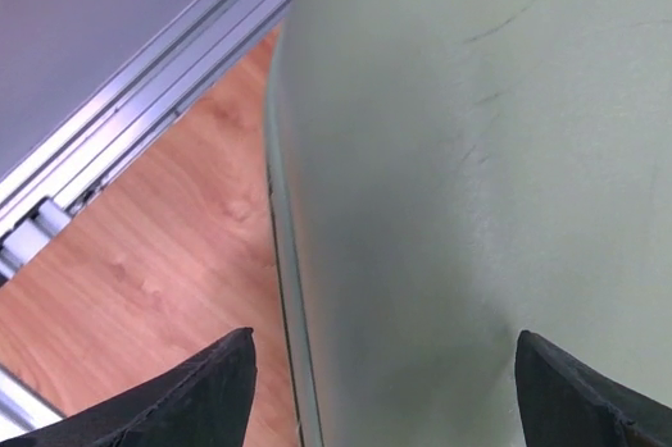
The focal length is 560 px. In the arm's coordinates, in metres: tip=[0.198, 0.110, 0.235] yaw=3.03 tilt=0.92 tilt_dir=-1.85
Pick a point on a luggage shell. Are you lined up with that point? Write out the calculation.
Luggage shell: at (631, 150)
Going straight down, the gripper lands at: (350, 318)
Error right in the picture ≈ 0.089 m
Error up in the picture ≈ 0.060 m
Picture right, in the arm's axes = (cos(yaw), sin(yaw)) = (cos(3.03), sin(3.03)) = (-0.994, 0.111)
Picture up, in the arm's axes = (-sin(yaw), cos(yaw)) = (-0.111, -0.994)
Move = error right * picture right + error up * picture up = 0.089 * (-0.994, 0.111) + 0.060 * (-0.111, -0.994) = (-0.095, -0.050) m
Target = tip + move = (0.198, 0.110) + (-0.095, -0.050) = (0.103, 0.060) m
Length of the move = sqrt((-0.095)^2 + (-0.050)^2) = 0.107 m
Lined up (within 0.02 m)? 0.107 >= 0.02, so no
